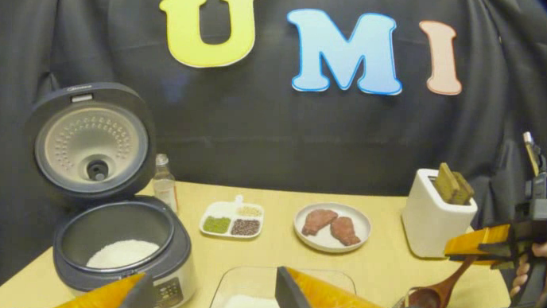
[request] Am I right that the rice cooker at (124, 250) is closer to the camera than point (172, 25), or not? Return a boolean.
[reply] true
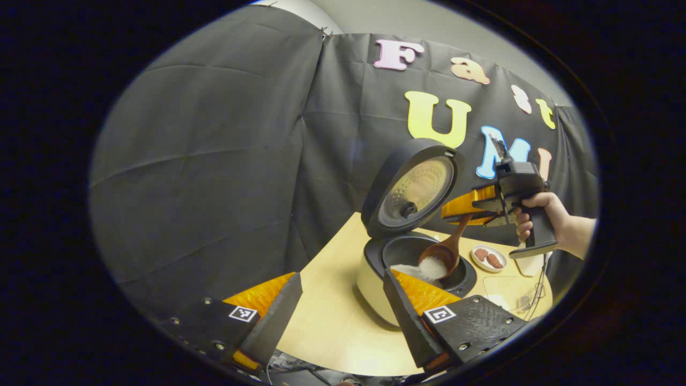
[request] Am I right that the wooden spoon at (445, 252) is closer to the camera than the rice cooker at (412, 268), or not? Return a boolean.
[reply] true
